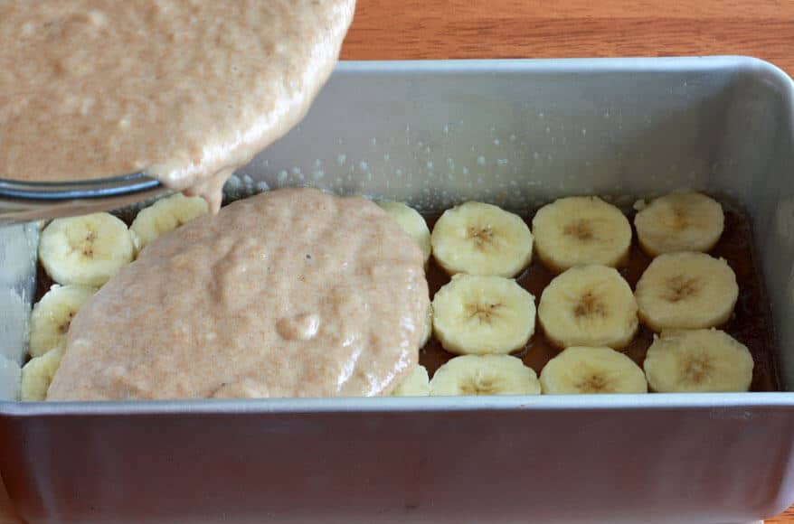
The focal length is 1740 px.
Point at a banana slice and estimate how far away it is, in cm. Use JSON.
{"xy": [698, 362], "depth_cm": 50.7}
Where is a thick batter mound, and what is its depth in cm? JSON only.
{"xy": [257, 308], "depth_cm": 50.3}
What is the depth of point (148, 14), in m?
0.432
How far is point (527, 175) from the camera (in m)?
0.543
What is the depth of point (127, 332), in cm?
50.1
